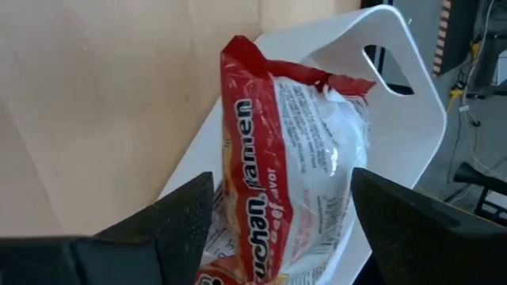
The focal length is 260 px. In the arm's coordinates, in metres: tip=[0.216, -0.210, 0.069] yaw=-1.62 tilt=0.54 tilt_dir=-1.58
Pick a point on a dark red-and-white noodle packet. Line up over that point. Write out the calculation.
Dark red-and-white noodle packet: at (293, 150)
Spot straight below the gripper: (277, 185)
Gap right in the image ~ -0.001 m
Gap up in the image ~ 0.019 m
Image right, in the arm's axes = (cos(yaw), sin(yaw)) = (cos(-1.62), sin(-1.62)) = (-0.049, -0.999)
Image up, in the arm's axes = (-sin(yaw), cos(yaw)) = (0.999, -0.049)
Move = gap right * image right + gap up * image up = -0.001 * (-0.049, -0.999) + 0.019 * (0.999, -0.049) = (0.019, 0.000) m
Target = tip + move = (0.216, -0.210) + (0.019, 0.000) = (0.235, -0.210) m
Length of the move = sqrt(0.019**2 + 0.000**2) = 0.019 m
Lined up before moving (within 0.02 m)? 0.019 < 0.02, so yes
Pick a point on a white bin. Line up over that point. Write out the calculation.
White bin: at (396, 95)
Spot straight below the gripper: (277, 185)
Gap right in the image ~ 0.117 m
Gap up in the image ~ 0.025 m
Image right, in the arm's axes = (cos(yaw), sin(yaw)) = (cos(-1.62), sin(-1.62)) = (-0.049, -0.999)
Image up, in the arm's axes = (-sin(yaw), cos(yaw)) = (0.999, -0.049)
Move = gap right * image right + gap up * image up = 0.117 * (-0.049, -0.999) + 0.025 * (0.999, -0.049) = (0.019, -0.118) m
Target = tip + move = (0.216, -0.210) + (0.019, -0.118) = (0.235, -0.328) m
Length of the move = sqrt(0.019**2 + (-0.118)**2) = 0.120 m
Lined up before moving (within 0.02 m)? 0.120 >= 0.02, so no
